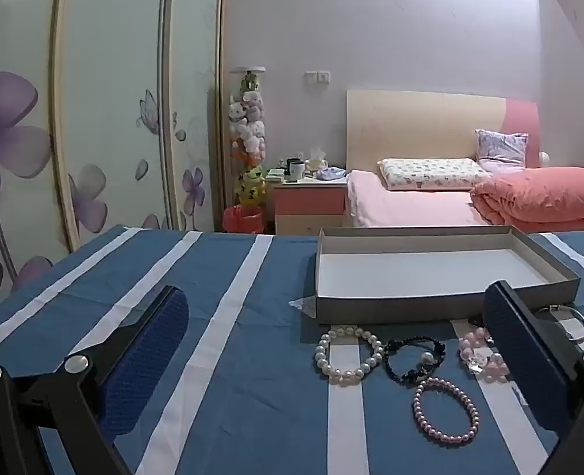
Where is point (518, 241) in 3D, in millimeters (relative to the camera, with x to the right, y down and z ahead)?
(358, 17, 485)

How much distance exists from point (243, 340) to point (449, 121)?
90.42 inches

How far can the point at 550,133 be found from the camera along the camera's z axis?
213.2 cm

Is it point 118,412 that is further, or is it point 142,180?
point 142,180

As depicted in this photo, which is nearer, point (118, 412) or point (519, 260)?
point (118, 412)

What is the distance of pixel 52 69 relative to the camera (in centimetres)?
72.4

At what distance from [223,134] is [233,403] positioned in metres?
2.289

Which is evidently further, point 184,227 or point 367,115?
point 367,115

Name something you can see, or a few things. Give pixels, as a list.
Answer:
- white pearl bracelet [346, 355]
- pink chunky bracelet [478, 355]

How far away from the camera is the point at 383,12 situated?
1996 millimetres

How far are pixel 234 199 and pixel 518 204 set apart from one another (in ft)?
5.950

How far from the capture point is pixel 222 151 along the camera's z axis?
2401 mm

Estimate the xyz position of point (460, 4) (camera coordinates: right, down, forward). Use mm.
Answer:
(1163, -1625, 1896)

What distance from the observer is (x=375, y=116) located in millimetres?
2205

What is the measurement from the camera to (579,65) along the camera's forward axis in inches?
74.78

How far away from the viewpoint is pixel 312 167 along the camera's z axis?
2262 mm

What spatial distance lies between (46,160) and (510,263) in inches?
42.13

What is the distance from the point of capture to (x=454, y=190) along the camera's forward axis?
188.1cm
